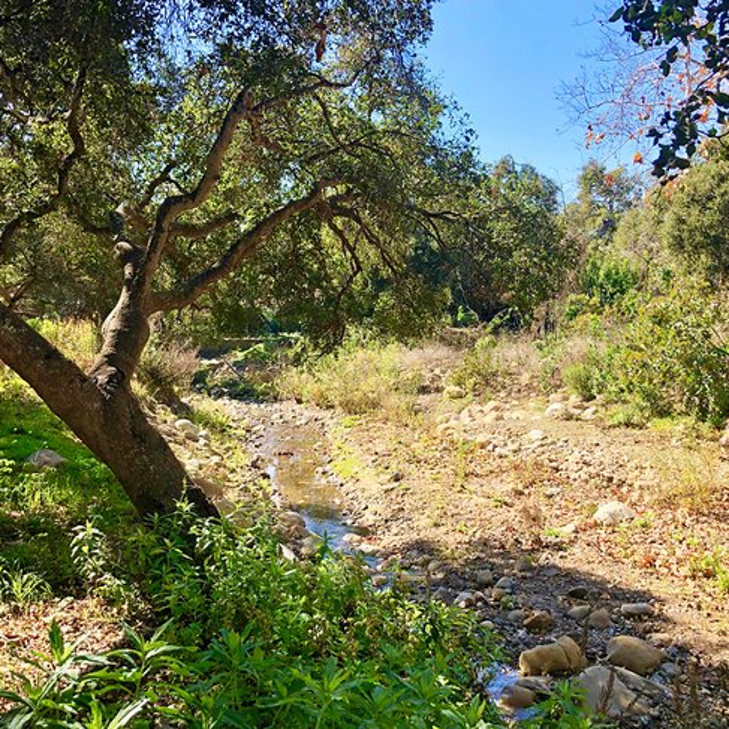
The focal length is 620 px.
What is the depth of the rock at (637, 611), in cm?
503.5
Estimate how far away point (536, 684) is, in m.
3.881
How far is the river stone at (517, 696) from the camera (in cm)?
372.1
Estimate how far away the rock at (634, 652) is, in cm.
422.7
